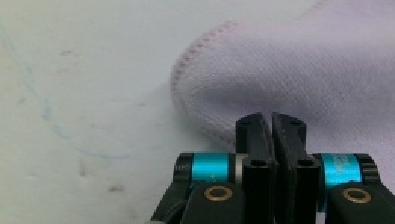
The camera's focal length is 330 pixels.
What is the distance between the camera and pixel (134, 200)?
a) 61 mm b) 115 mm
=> b)
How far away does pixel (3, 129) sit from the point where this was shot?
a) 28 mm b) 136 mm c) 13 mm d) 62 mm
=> b)
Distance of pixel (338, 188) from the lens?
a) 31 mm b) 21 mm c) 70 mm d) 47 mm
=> c)
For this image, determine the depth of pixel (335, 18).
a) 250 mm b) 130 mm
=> b)
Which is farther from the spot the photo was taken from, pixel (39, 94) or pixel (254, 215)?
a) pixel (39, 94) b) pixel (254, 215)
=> a)
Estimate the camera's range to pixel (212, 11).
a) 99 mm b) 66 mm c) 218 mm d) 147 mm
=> d)
